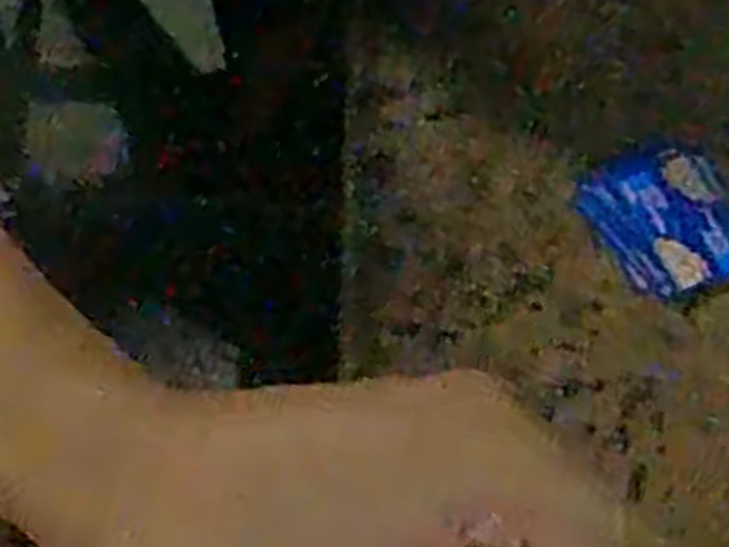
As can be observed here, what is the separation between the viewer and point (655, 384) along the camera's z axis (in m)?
0.406

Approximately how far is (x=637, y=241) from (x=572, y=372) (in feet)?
0.174

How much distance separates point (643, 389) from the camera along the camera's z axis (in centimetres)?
40.7

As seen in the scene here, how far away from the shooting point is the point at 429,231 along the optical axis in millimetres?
427

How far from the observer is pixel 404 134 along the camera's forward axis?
0.432 meters

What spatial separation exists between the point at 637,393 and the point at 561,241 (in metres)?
0.061

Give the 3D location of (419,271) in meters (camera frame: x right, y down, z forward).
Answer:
(0.021, -0.001, 0.427)

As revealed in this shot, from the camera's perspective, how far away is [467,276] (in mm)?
425

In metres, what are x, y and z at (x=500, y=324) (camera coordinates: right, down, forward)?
(0.050, 0.019, 0.420)

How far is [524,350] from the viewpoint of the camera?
41.7 cm

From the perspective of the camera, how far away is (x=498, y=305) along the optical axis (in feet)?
1.385

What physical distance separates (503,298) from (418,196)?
4.9 cm

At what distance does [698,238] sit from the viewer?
412mm

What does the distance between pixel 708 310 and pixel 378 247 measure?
121 mm

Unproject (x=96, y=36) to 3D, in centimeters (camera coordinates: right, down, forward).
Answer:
(-9.7, -8.6, 41.8)

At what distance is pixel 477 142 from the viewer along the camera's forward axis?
1.414 feet

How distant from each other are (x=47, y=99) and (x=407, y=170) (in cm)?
13.4
